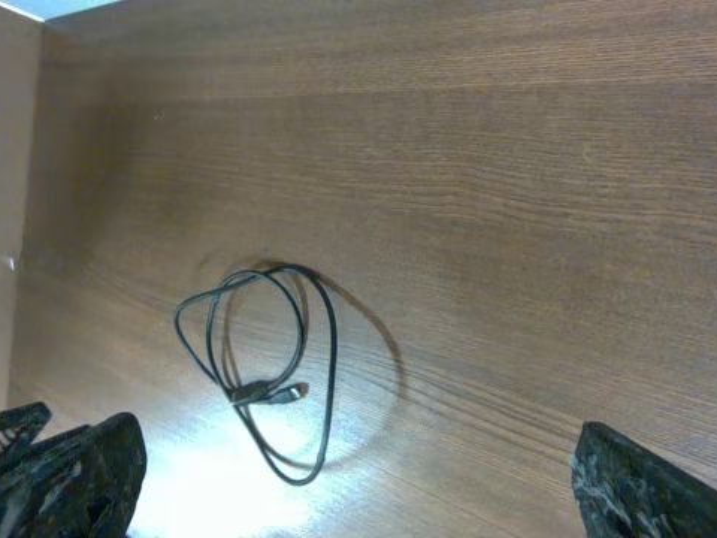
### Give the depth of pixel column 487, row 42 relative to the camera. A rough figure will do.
Approx. 389 mm

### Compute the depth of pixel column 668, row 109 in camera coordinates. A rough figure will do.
Approx. 318 mm

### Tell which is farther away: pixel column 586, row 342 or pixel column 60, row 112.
Pixel column 60, row 112

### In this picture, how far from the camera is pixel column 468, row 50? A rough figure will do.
Approx. 399 mm

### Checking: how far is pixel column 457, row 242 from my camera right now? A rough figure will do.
Approx. 400 mm

